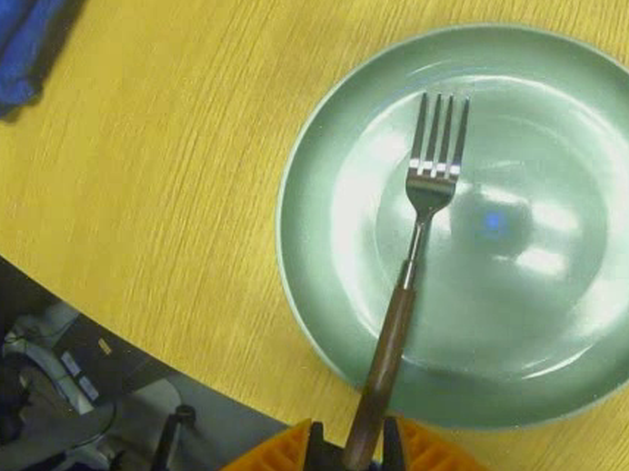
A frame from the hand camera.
The spot at pixel 322,132 and the fork at 409,256 are 3.2in apart.
The fork at 409,256 sits 9.2in from the camera.
The vector from the spot at pixel 575,278 to the spot at pixel 166,5 has a length of 13.1in.
The z-distance from the camera to the spot at pixel 382,18 is 9.8in.
Of the spot at pixel 166,5 and the spot at pixel 166,465, the one nearer the lens is the spot at pixel 166,5.
The spot at pixel 302,18 appears at a camera distance of 10.5in.
From the viewpoint of this photo, the spot at pixel 322,132 is 9.2in away.
